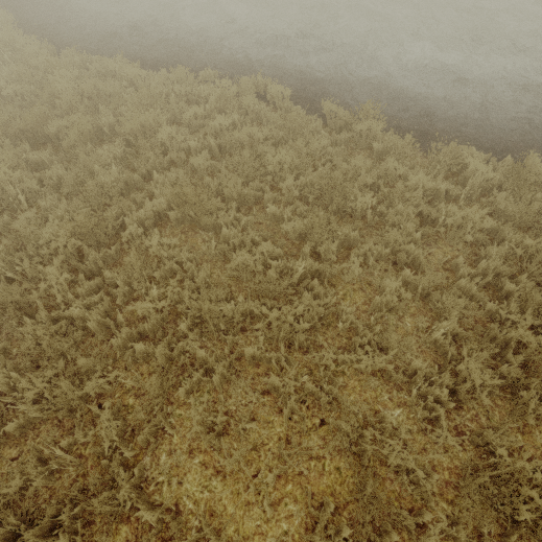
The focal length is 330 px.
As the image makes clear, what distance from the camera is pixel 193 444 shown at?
3576mm

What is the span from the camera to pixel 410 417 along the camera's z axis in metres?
3.74

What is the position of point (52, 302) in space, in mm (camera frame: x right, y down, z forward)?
(-2834, 403, 4326)

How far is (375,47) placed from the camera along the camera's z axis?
9348 mm

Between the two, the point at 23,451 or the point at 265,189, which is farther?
the point at 265,189

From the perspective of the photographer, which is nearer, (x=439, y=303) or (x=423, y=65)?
(x=439, y=303)

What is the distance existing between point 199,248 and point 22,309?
7.86ft

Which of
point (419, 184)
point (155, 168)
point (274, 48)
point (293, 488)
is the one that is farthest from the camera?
point (274, 48)

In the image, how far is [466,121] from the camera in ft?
23.4

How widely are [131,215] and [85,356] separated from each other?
6.76ft

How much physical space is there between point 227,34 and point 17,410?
10.6 meters

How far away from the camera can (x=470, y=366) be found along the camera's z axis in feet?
11.4

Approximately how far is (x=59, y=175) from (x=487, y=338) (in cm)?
696

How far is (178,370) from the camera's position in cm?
402

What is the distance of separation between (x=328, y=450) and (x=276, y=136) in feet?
16.8

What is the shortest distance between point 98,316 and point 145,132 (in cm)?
398

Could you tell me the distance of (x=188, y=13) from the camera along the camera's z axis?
1082 cm

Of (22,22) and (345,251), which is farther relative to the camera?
(22,22)

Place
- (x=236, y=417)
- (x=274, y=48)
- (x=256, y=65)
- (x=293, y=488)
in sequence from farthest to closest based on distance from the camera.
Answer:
(x=274, y=48)
(x=256, y=65)
(x=236, y=417)
(x=293, y=488)

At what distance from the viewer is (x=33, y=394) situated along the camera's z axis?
3573 mm

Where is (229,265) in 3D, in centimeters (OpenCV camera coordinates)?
(-55, -7, 440)

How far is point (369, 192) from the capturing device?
5416mm

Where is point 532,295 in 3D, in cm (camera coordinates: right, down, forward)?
(324, 29, 417)
